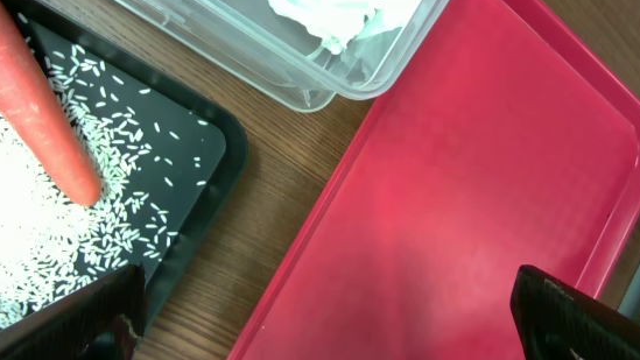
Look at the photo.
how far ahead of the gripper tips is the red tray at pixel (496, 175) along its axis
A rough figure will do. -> around 215 millimeters
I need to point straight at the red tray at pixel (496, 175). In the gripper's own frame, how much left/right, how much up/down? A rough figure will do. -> right by 143 millimeters, down by 90 millimeters
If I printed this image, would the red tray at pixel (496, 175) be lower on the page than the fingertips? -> no
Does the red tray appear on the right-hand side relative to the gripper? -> yes
